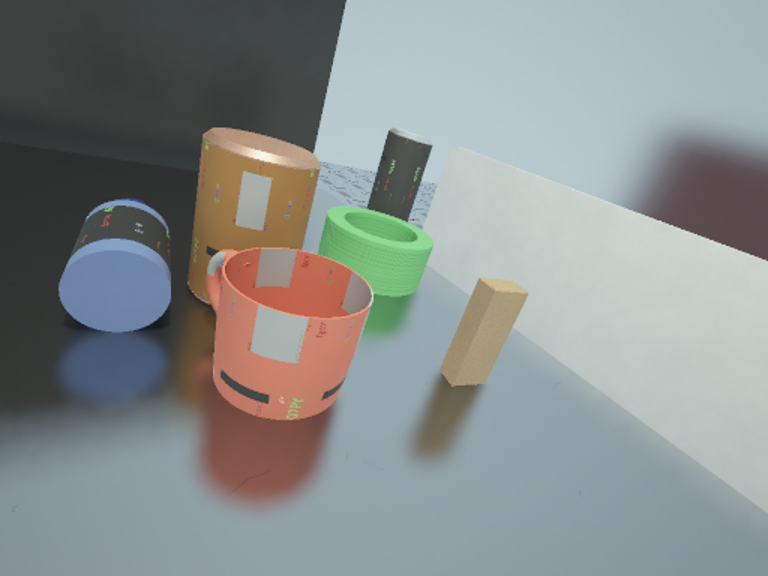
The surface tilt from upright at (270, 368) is 2°.
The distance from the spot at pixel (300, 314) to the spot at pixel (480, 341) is 118 mm.
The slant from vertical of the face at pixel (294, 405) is 4°.
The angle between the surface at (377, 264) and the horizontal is 90°.
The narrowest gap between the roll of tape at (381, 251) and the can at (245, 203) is 55 mm.
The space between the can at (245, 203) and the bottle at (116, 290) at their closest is 12 mm.
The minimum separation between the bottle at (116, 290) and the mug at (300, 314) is 18 mm.
